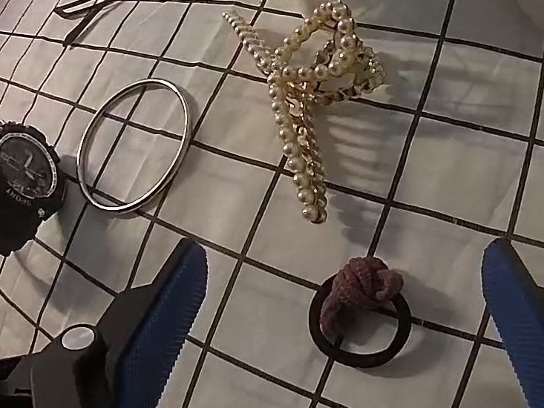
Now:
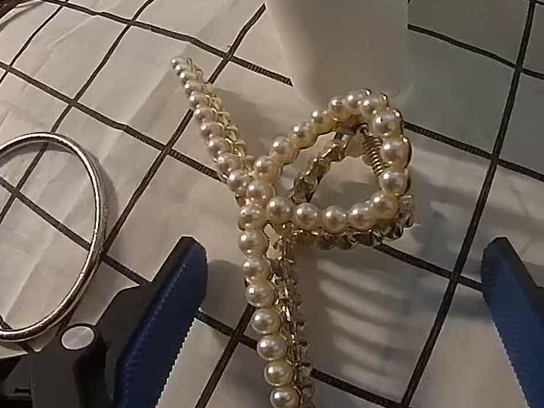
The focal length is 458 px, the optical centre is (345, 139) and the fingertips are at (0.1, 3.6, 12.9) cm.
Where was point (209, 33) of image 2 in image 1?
out of view
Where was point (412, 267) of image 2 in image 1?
[387, 110]
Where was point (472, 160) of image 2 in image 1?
[427, 41]
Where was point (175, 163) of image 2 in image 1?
[233, 78]
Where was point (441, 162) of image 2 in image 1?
[405, 45]
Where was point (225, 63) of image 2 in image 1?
[259, 12]
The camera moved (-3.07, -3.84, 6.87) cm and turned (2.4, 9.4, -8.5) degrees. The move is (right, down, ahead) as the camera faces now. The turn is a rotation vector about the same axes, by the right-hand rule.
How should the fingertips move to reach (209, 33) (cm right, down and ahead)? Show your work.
Match in image 1: out of view, so can't triangulate
Depth ≈ 15.9 cm
Right of the camera ≈ -4.9 cm
Down from the camera ≈ -3.8 cm
Offset = (right, down, depth) - fingertips = (-4.9, -3.8, 15.9) - (0.1, 3.6, 12.9) = (-5.0, -7.4, 3.0) cm
Between the fingers? no
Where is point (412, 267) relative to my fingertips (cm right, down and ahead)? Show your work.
Match in image 1: (387, 110)
Lens distortion: small
With the camera's turn undone = (387, 110) rotated by (-2.4, -9.4, 8.5) degrees = (314, 130)
Disparity in y = 130 - 267 = -137 px
Pixels from centre = 130 - 139 = -9 px
Depth = (focal length · move down - pixels from centre · move ahead) / disparity = (458 · (-3.84) - (-9) · 6.87) / (-137) = (-1758.72 - (-61.83)) / (-137) = -1696.89 / (-137) = 12.4 cm
Right of the camera ≈ 1.9 cm
Down from the camera ≈ 3.6 cm
Offset = (right, down, depth) - fingertips = (1.9, 3.6, 12.4) - (0.1, 3.6, 12.9) = (1.8, 0.0, -0.5) cm
Between the fingers? yes
